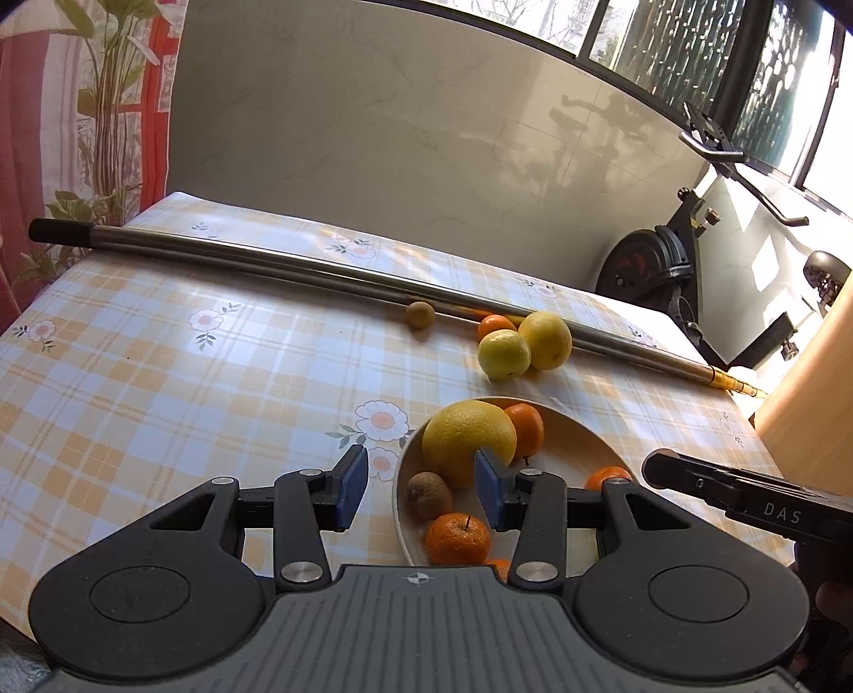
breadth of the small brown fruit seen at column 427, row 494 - 2.4 cm
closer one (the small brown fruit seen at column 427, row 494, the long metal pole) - the small brown fruit
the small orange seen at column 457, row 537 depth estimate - 19.9 cm
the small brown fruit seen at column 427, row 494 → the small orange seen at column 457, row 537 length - 3.2 cm
